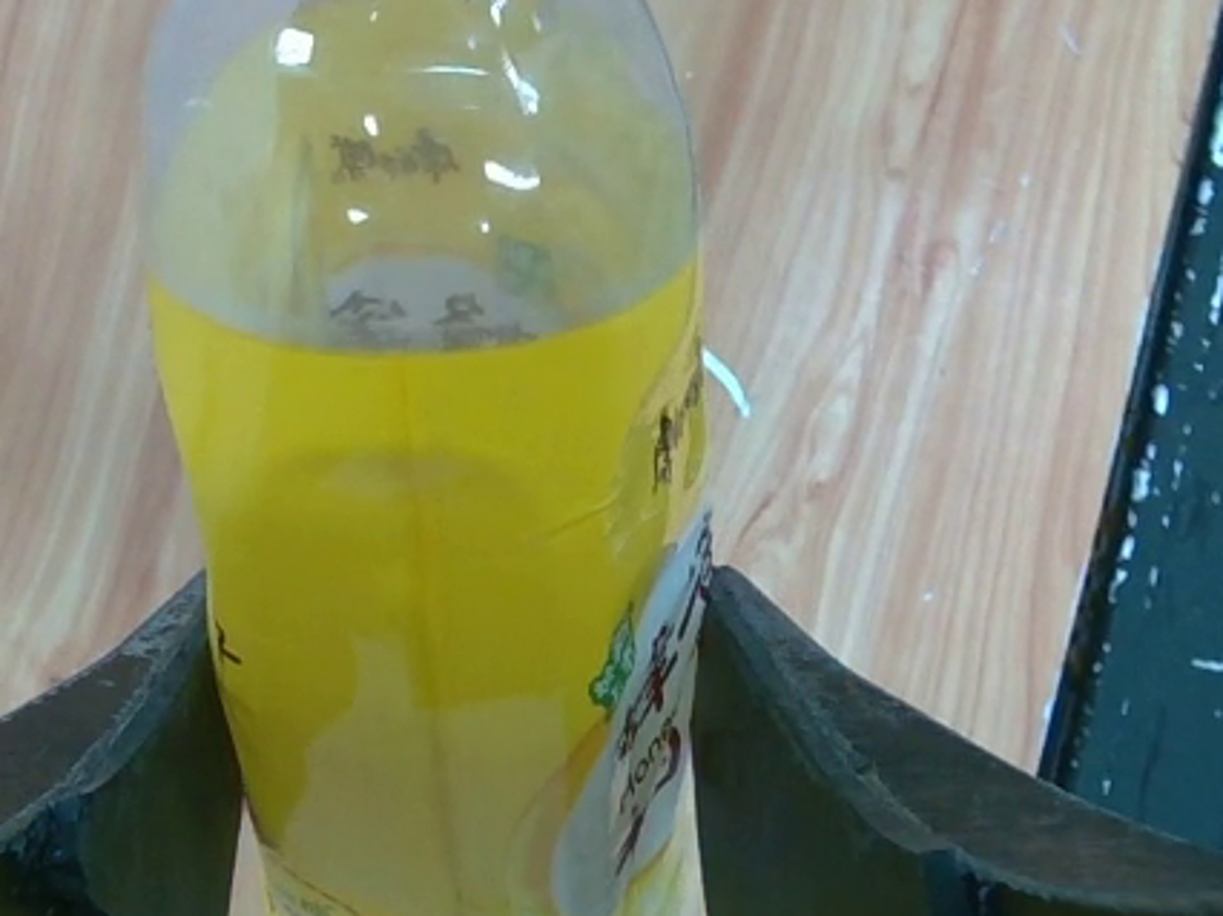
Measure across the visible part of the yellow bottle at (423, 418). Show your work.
Real size ≈ 4.7 cm
Endpoints: (176, 430), (701, 406)
Size in the image = sqrt((701 - 176)^2 + (430 - 406)^2) = 526 px
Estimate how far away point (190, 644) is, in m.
0.113
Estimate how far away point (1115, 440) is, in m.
0.334
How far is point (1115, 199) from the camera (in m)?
0.339
